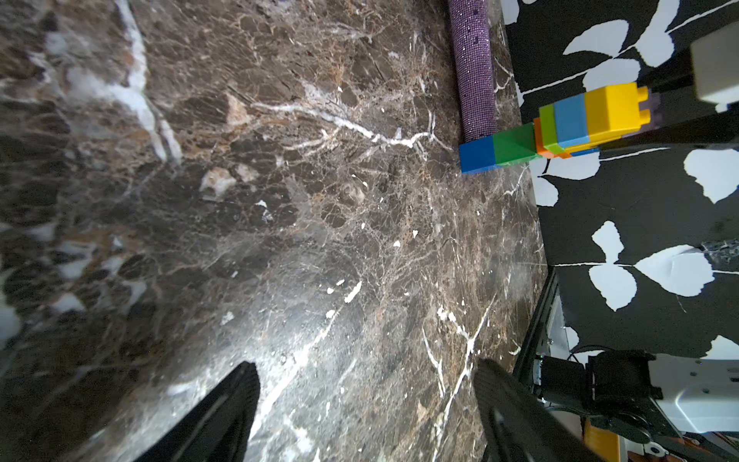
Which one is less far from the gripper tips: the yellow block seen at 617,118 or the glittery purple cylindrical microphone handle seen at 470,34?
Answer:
The yellow block.
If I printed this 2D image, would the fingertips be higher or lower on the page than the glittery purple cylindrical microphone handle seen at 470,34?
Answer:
Lower.
